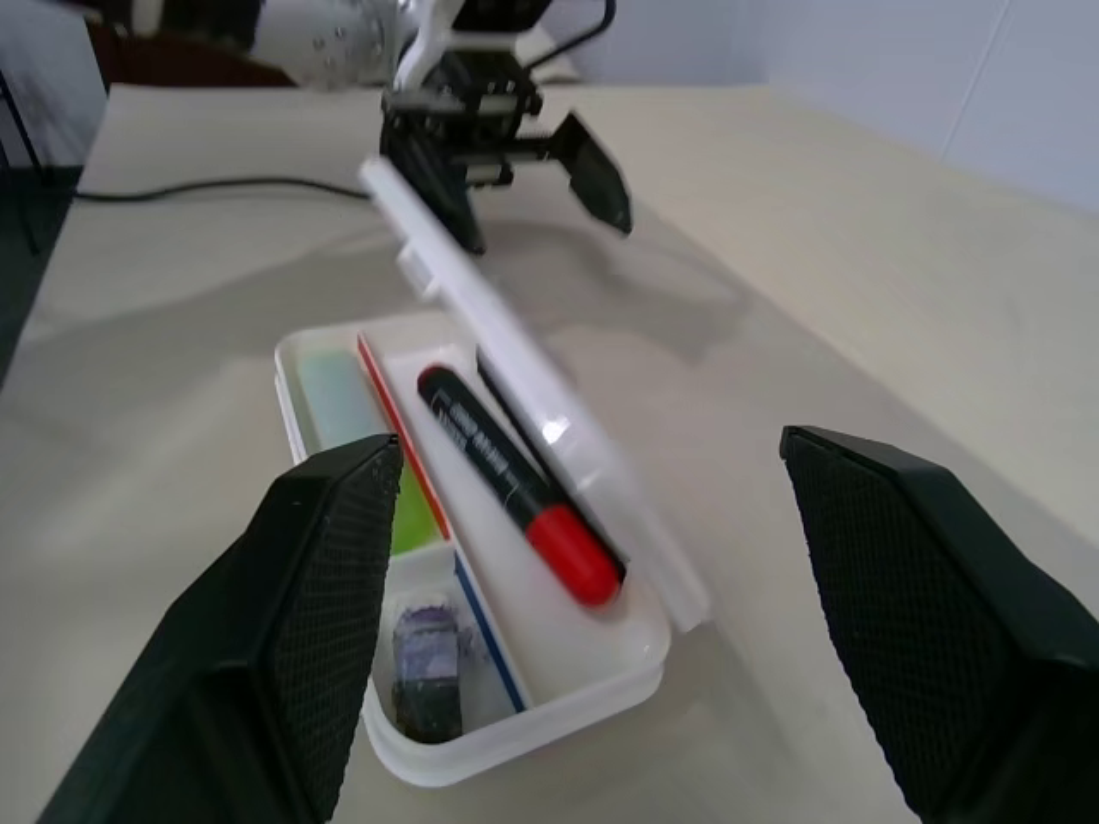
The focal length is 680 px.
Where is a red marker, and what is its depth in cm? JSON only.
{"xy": [558, 536], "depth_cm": 20.6}
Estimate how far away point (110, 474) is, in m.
0.230
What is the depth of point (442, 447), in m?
0.252
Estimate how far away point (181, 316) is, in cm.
31.5
